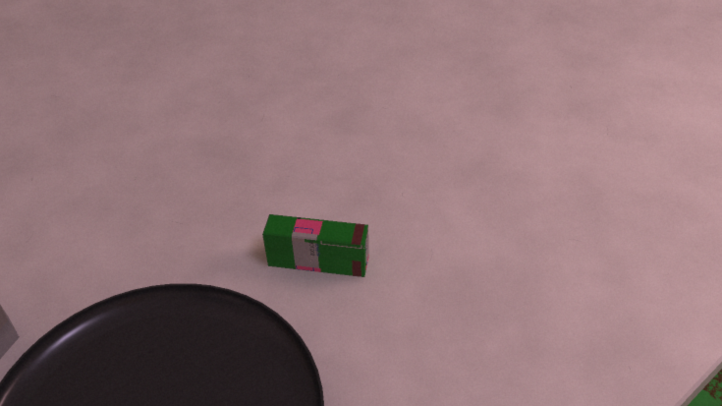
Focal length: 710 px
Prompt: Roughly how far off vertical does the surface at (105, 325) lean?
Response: 70 deg

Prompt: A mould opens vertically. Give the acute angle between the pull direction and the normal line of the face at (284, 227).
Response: 0 deg

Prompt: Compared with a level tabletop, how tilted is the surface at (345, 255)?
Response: 90 deg

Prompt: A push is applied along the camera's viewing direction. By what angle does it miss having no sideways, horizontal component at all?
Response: 45 deg

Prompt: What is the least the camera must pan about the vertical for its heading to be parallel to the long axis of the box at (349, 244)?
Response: 80 deg

